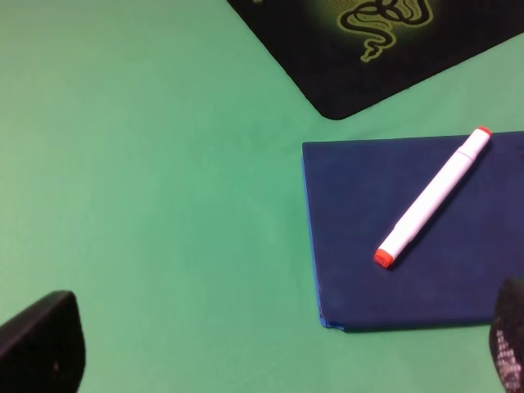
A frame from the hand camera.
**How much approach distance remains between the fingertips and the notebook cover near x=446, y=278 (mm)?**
208

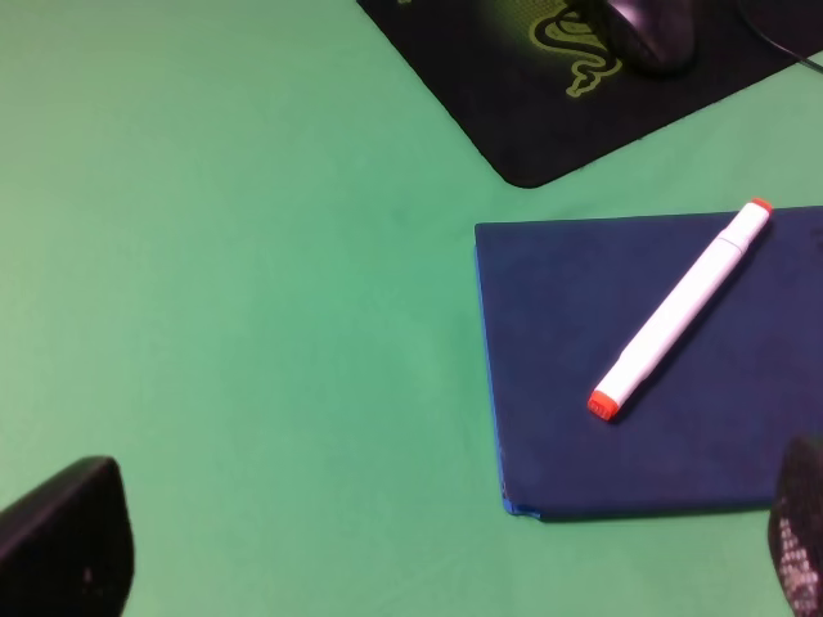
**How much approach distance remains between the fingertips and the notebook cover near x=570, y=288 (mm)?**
275

